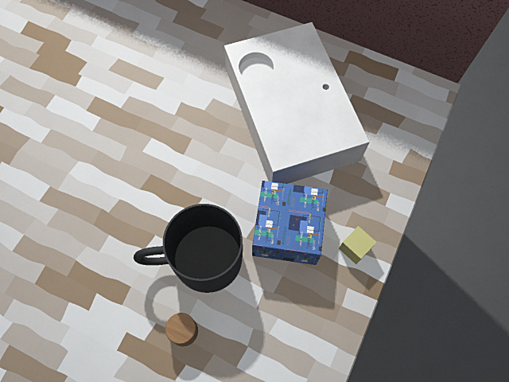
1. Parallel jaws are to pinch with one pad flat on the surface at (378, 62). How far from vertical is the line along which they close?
Around 0°.
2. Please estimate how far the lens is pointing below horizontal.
Around 68°.
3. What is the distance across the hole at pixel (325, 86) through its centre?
Around 1.0 cm.
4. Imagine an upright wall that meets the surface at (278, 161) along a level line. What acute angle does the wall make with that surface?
Around 90°.
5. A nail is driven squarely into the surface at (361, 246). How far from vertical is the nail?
Around 0°.
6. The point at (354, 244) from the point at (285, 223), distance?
Around 9.2 cm.
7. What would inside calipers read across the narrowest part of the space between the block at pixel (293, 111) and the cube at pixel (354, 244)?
Around 9.5 cm.
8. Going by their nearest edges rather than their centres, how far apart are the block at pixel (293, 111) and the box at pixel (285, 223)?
Around 1.1 cm.
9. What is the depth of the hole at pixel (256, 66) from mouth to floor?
Around 1.3 cm.
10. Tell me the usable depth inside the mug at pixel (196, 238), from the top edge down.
Around 7.6 cm.
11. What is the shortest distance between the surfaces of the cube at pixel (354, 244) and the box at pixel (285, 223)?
Around 2.7 cm.
